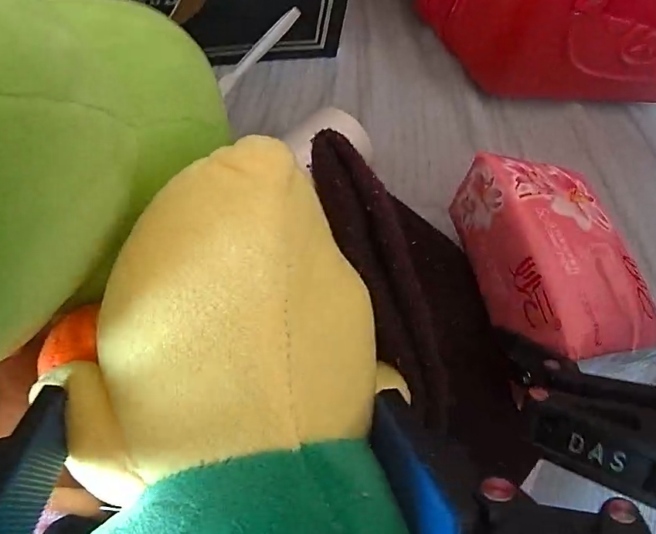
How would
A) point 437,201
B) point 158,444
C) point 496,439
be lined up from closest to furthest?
1. point 158,444
2. point 496,439
3. point 437,201

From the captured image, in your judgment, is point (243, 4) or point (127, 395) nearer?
point (127, 395)

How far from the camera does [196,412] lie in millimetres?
89

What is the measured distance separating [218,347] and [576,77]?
0.350 metres

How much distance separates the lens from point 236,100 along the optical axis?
27.8cm

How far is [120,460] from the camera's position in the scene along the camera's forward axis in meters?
0.094

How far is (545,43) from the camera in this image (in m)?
0.272

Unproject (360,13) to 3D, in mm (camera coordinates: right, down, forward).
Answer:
(34, -196, 336)

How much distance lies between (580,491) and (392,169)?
0.775ft

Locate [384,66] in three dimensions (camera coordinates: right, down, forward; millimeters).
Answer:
(46, -141, 318)

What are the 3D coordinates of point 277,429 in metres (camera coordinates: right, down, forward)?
(-0.009, 0.032, 0.089)

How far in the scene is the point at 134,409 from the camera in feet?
0.306

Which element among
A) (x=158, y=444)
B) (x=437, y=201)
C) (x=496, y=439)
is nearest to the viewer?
(x=158, y=444)

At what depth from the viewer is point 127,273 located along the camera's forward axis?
0.328 feet

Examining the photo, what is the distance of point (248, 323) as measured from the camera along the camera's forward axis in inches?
3.68

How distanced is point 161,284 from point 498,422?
0.603ft

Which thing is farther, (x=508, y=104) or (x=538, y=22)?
(x=508, y=104)

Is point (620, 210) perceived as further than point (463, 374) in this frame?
Yes

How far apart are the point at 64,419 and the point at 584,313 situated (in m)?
0.188

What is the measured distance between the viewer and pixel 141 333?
9.5 centimetres

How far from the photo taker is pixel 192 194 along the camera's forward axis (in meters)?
0.103

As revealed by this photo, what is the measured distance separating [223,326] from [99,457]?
1.79 inches

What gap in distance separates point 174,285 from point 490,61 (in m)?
0.275
